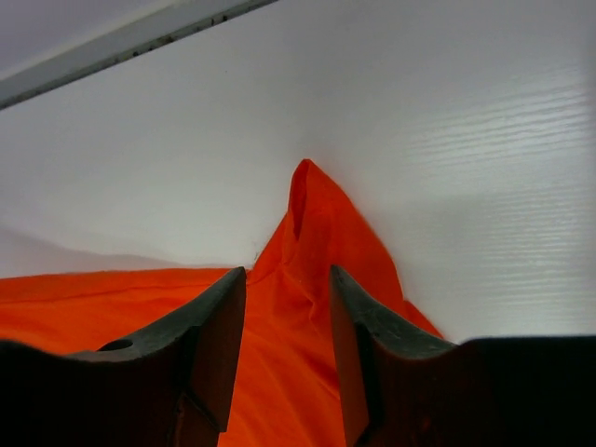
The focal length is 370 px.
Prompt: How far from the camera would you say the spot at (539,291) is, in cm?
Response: Approximately 22.2 cm.

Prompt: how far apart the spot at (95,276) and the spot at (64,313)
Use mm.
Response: Approximately 68 mm.

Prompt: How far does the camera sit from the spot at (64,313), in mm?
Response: Approximately 397 mm.

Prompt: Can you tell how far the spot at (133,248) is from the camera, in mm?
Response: Approximately 353 mm.

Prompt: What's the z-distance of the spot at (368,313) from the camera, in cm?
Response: Approximately 9.5 cm.

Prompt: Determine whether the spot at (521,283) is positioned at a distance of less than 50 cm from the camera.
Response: Yes.

